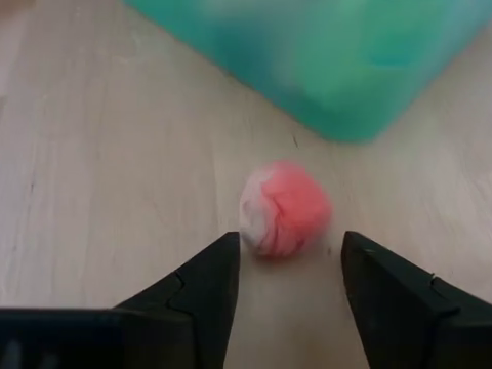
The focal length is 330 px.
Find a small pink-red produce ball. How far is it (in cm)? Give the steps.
Location: (284, 201)
Opposite edges: (255, 172), (305, 247)
Apparent size = √((305 - 255)² + (247 - 172)²) = 90 px
Physical size ≈ 2.8 cm
Distance = focal length · physical size / apparent size = 330 · 2.8 / 90 = 10.3 cm
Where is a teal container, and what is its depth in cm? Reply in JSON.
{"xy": [339, 57], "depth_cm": 9.5}
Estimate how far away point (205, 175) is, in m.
0.13
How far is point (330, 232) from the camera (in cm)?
11.6
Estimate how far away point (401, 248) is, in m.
0.11
